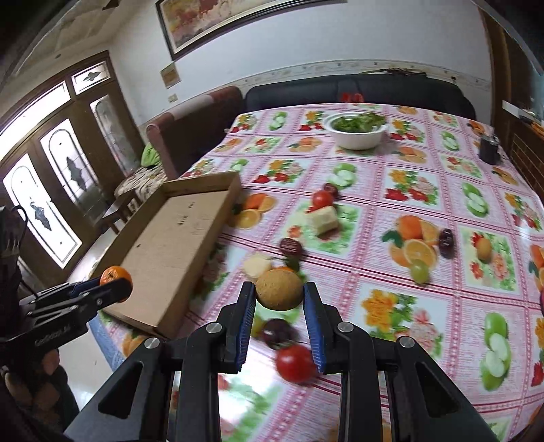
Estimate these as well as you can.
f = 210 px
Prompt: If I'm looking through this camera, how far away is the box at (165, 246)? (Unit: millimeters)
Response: 305 millimeters.

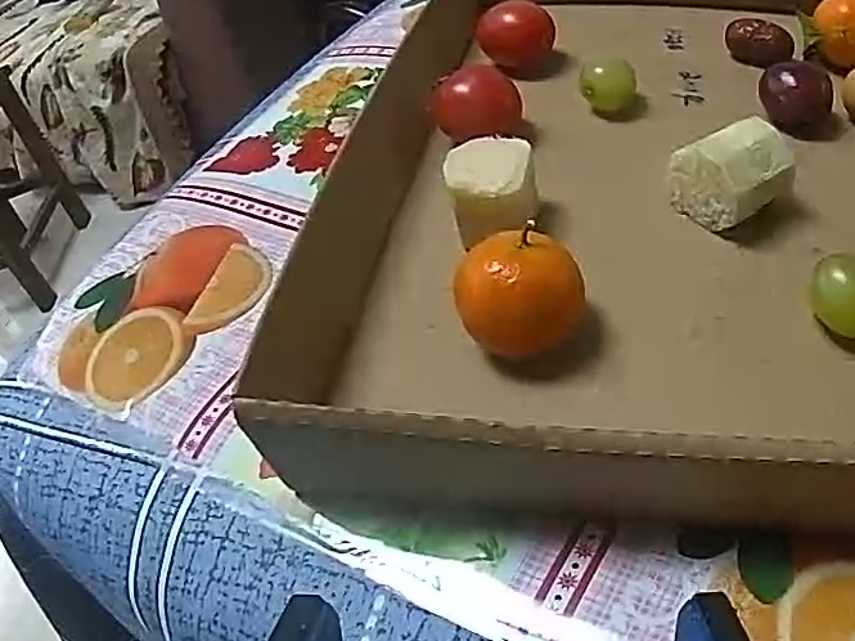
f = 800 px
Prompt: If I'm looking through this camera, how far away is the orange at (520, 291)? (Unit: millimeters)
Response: 207 millimeters.

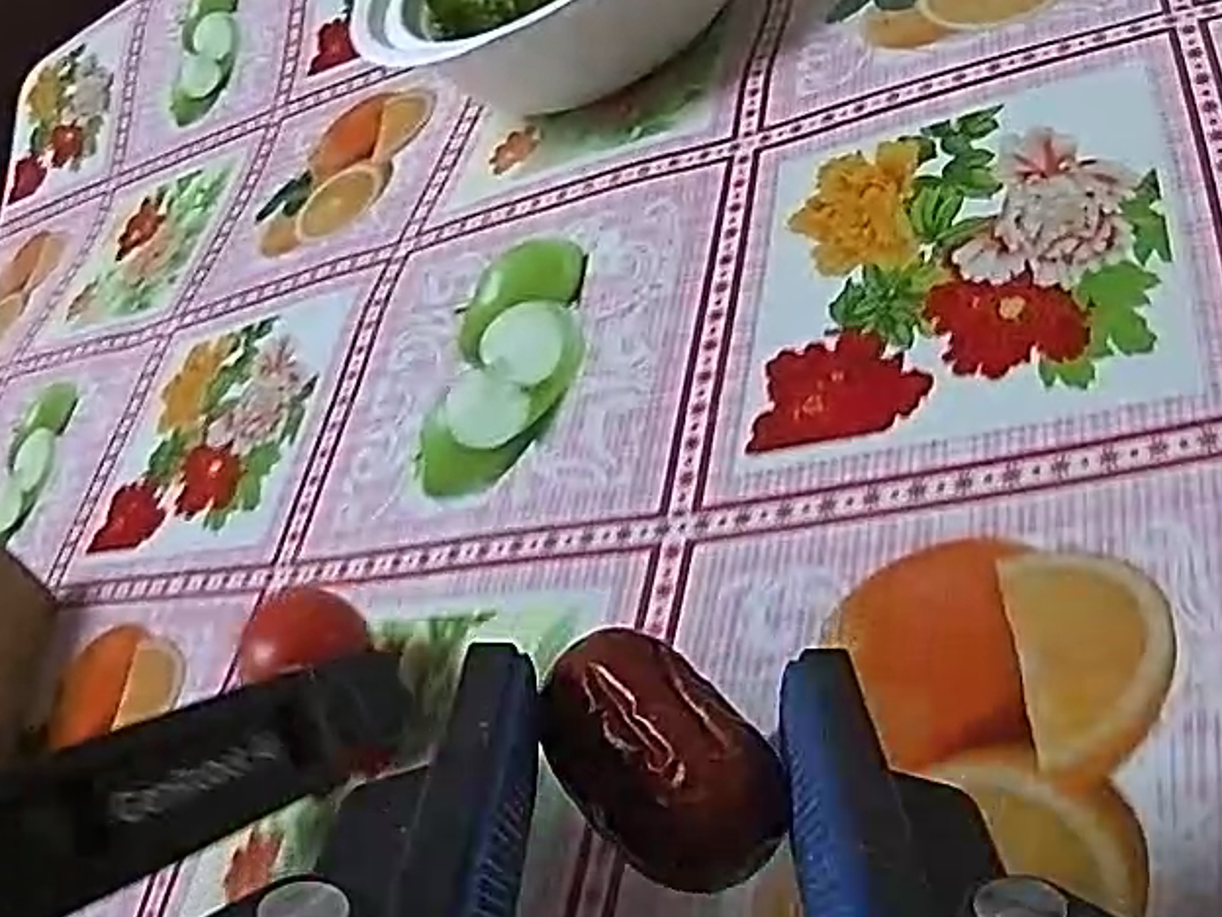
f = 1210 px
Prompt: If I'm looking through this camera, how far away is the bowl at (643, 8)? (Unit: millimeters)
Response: 346 millimeters.

